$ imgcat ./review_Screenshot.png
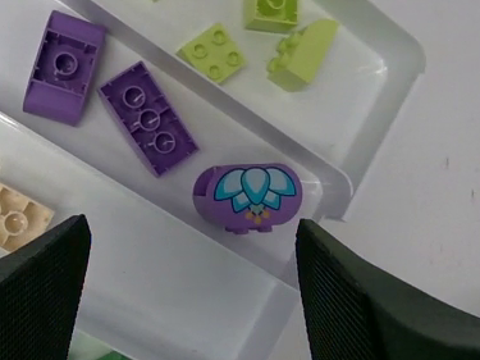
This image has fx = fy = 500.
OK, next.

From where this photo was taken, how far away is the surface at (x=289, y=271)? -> approx. 34.2 cm
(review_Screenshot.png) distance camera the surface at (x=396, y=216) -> approx. 38.6 cm
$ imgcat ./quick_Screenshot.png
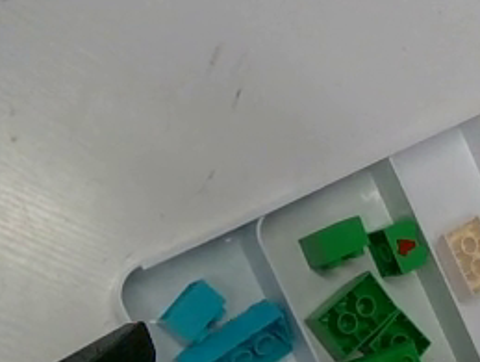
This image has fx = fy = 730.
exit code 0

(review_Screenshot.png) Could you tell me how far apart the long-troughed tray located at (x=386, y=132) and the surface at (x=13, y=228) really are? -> approx. 23.8 cm
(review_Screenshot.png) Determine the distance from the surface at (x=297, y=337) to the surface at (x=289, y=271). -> approx. 5.2 cm
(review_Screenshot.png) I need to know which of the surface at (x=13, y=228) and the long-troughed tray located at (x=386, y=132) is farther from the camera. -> the long-troughed tray located at (x=386, y=132)
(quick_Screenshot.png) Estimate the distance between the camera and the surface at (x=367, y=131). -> approx. 48.8 cm
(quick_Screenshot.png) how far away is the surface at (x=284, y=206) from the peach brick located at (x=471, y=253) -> approx. 12.9 cm
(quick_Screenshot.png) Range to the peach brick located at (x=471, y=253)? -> approx. 46.5 cm
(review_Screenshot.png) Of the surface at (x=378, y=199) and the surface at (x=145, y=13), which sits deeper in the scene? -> the surface at (x=378, y=199)
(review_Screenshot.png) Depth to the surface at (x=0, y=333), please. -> approx. 8.6 cm
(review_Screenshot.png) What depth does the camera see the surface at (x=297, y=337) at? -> approx. 35.6 cm
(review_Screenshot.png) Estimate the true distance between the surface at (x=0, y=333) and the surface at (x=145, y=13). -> approx. 26.5 cm
